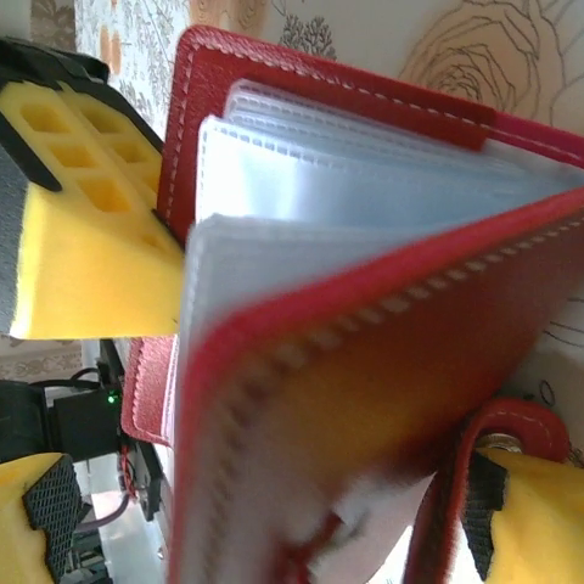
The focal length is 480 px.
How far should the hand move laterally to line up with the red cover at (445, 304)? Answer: 2.0 centimetres to the right, approximately.
